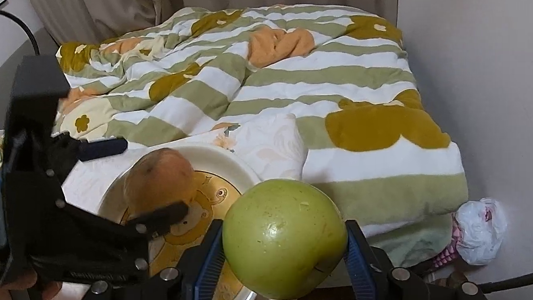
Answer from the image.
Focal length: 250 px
| lens-to-green apple distance (cm) | 9 |
| the white plastic bag vs the white floral cloth farther | white plastic bag |
| object width the green apple (cm) | 5 |
| the green apple located at (284, 237) ↔ the white floral cloth located at (270, 146) distance (cm) | 19 |
